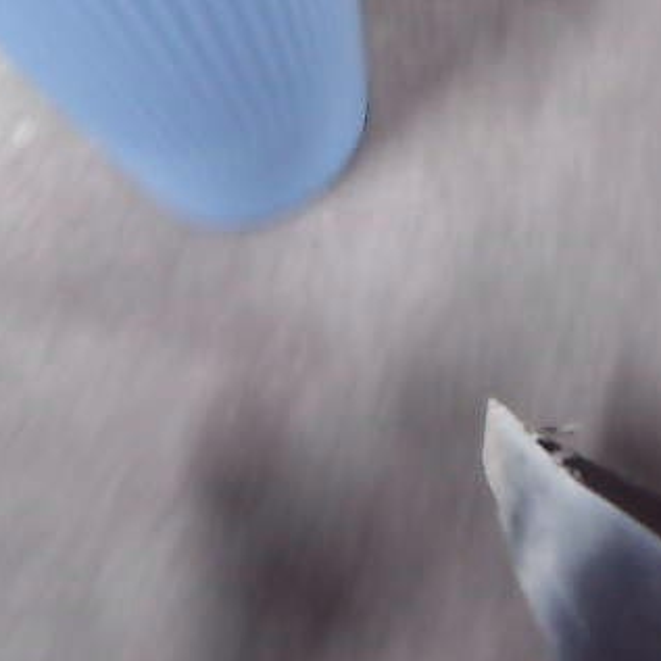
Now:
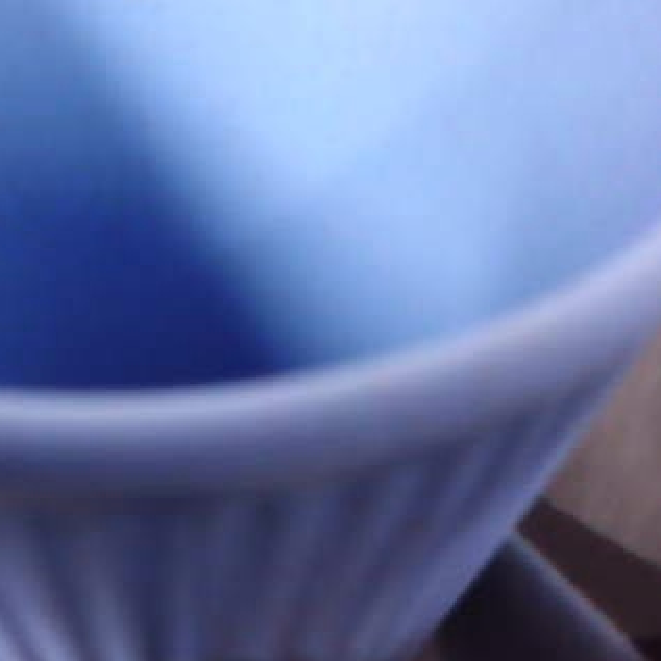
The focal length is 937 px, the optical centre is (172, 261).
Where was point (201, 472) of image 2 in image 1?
out of view
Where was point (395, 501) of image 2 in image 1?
on the gripper
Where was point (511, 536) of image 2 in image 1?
on the gripper
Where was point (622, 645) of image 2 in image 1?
on the gripper
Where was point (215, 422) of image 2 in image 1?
out of view
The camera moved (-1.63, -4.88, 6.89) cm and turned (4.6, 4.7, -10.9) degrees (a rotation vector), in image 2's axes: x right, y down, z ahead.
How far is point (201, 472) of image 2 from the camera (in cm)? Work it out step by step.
In image 1: out of view, so can't triangulate
Estimated depth ≈ 4.7 cm
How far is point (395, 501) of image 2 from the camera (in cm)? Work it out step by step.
In image 1: it moves with the camera, so can't triangulate
Estimated depth ≈ 5.5 cm
